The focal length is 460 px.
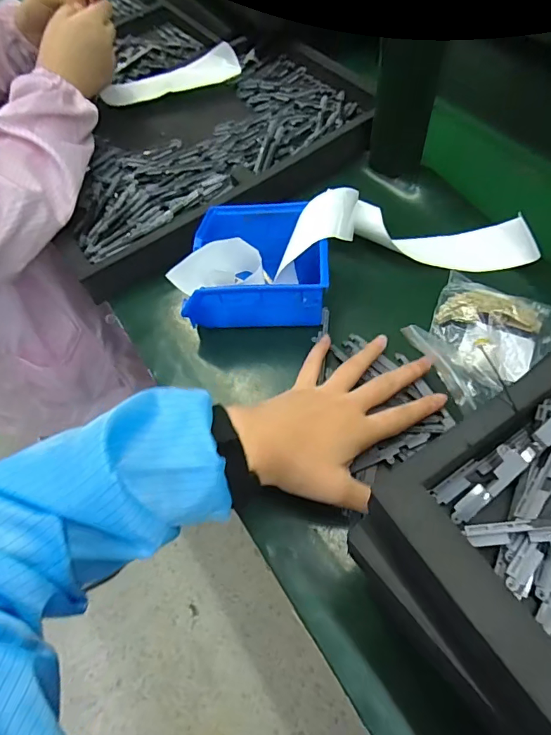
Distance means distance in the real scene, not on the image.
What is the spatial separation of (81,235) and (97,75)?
0.686ft

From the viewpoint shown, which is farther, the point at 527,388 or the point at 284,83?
the point at 284,83

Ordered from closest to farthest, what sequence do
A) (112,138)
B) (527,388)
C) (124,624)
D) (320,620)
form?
(527,388), (320,620), (112,138), (124,624)

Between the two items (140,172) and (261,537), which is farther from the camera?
(140,172)

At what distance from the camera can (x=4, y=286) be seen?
1.955 ft

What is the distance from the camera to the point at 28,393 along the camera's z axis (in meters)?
0.777

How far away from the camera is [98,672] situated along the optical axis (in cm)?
93.0

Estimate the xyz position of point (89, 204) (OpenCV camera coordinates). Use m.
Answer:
(-0.218, -0.191, 0.535)

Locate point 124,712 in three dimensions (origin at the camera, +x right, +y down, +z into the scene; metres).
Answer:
(-0.299, 0.680, 0.899)

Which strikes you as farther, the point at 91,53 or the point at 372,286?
the point at 91,53

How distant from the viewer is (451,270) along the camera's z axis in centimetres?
45.4

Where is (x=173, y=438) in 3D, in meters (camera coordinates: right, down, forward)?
(-0.061, 0.043, 0.274)

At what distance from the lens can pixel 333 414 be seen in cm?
34.3

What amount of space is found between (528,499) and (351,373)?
203 millimetres

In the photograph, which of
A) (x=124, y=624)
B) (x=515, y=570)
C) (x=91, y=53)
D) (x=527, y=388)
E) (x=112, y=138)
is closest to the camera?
(x=515, y=570)

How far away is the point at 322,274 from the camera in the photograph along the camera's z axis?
39.9 cm

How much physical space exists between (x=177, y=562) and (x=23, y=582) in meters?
0.880

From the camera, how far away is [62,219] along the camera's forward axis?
0.482 meters

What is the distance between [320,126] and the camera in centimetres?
56.5

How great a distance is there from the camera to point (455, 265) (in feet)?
1.487

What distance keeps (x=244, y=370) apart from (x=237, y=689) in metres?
0.777

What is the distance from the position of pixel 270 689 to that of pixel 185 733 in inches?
7.00

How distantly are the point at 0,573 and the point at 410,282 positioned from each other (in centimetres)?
41.7
